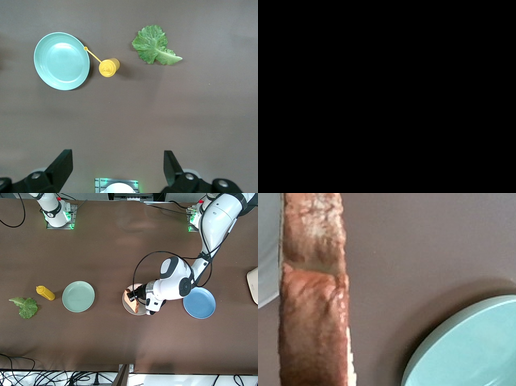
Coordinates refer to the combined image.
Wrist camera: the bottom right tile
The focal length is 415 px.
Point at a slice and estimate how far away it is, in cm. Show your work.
Pixel: (312, 317)
Edges: (279, 293), (347, 290)
Span in pixels = sqrt((347 - 279)^2 + (293 - 290)^2) = 68 px
Actual span: about 1.6 cm
Depth = focal length * actual span / span in pixels = 415 * 1.6 / 68 = 9.8 cm
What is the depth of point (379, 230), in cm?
32.4
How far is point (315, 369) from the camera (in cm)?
9.3
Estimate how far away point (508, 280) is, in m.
0.43
